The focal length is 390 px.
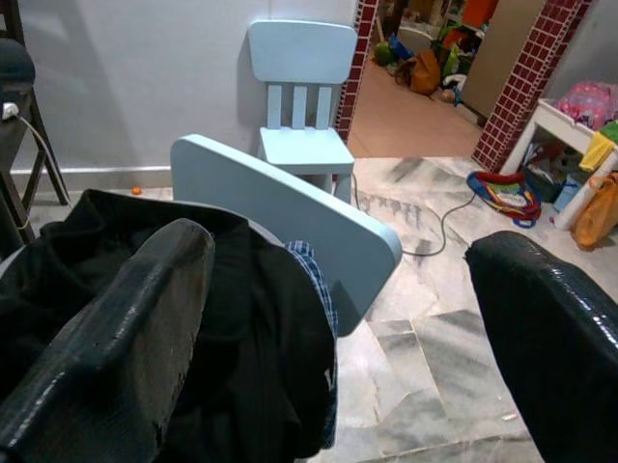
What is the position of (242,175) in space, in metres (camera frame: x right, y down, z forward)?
(-0.084, -0.069, 0.506)

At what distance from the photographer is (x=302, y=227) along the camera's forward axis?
1.583 ft

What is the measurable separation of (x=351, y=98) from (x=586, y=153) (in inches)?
38.50

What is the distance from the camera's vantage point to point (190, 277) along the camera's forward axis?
0.276ft

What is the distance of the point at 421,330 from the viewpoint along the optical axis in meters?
1.202

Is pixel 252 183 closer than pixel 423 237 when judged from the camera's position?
Yes

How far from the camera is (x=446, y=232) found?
1.579 meters

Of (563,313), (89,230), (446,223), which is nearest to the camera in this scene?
(563,313)

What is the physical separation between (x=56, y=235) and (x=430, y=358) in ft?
3.338

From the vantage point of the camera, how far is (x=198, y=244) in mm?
90

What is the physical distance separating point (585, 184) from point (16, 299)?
191.6 centimetres

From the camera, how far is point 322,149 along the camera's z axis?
52.49 inches

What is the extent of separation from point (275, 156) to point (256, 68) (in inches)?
12.58

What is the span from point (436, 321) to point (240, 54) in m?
1.080

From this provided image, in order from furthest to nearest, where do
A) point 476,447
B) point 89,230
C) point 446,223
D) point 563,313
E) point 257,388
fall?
point 446,223, point 476,447, point 89,230, point 257,388, point 563,313

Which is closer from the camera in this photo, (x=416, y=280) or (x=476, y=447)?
(x=476, y=447)

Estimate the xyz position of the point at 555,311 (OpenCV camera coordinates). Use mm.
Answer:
(44, 15, 70)

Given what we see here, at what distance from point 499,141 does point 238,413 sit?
1991 millimetres

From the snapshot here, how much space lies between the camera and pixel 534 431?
0.080 meters

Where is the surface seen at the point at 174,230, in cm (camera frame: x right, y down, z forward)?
(-3.1, 0.0, 9.1)

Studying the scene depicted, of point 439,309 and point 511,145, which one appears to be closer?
point 439,309

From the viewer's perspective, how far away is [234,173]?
1.689 feet

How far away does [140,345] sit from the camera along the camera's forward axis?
0.062 metres
